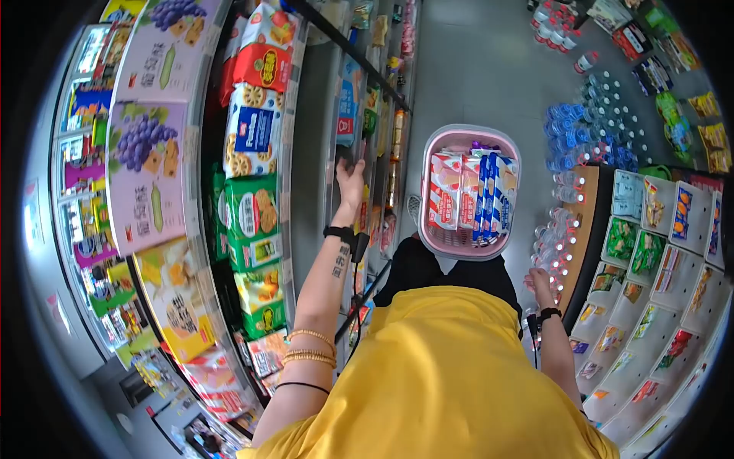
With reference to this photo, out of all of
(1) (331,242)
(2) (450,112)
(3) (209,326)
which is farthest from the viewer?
(2) (450,112)

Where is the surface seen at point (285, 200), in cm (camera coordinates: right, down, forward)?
(-18.2, -4.7, 42.1)

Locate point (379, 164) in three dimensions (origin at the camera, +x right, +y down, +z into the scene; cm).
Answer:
(-0.6, -27.3, 104.5)

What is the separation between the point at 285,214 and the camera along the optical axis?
16.78 inches

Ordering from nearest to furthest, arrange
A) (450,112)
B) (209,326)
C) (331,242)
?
(209,326) < (331,242) < (450,112)

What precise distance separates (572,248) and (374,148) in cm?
116.6

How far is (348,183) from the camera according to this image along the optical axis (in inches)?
21.06

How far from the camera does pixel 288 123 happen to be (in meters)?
0.377

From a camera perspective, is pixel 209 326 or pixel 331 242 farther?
pixel 331 242

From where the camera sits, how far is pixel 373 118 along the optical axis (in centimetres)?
81.4

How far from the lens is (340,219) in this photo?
19.81 inches

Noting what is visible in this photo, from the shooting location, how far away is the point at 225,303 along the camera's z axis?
19.45 inches

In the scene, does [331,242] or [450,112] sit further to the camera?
[450,112]

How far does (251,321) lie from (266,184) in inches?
10.80

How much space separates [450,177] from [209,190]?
2.050ft

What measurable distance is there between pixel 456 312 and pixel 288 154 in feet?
1.418

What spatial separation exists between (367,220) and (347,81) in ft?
1.760

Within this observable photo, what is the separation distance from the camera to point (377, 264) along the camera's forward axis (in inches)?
49.32

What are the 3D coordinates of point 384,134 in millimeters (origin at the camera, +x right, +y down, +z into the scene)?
(15, -403, 993)

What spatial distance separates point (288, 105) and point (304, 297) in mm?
358

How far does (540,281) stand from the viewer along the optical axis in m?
0.565

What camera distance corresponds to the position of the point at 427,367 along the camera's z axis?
256 millimetres
